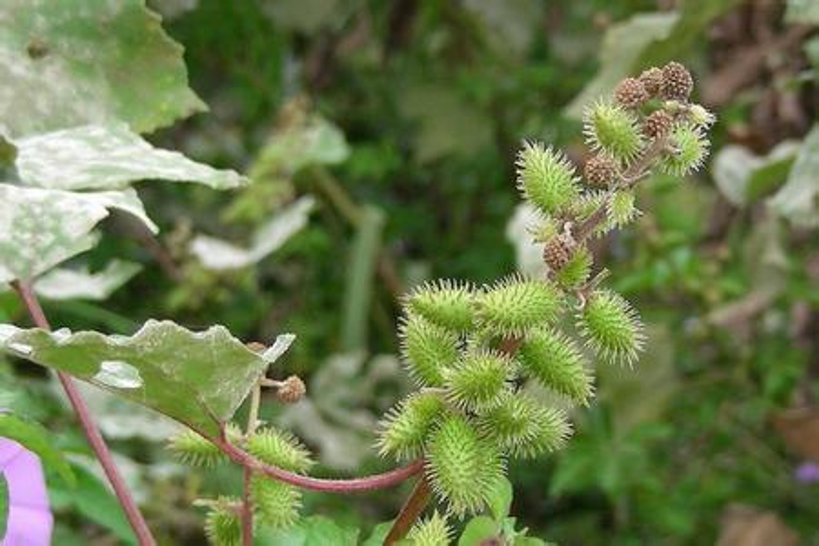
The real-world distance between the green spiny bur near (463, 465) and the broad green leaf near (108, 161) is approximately 14 cm.
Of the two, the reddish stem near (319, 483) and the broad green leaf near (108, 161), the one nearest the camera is the reddish stem.
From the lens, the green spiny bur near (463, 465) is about 41 cm away.
